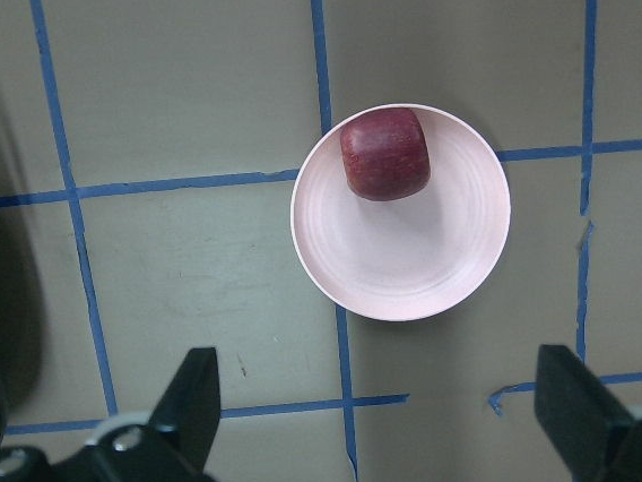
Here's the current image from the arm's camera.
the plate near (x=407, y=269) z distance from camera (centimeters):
49.9
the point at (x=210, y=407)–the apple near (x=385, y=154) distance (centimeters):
29.5
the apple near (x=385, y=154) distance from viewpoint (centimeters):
40.1
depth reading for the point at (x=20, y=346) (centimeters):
52.8
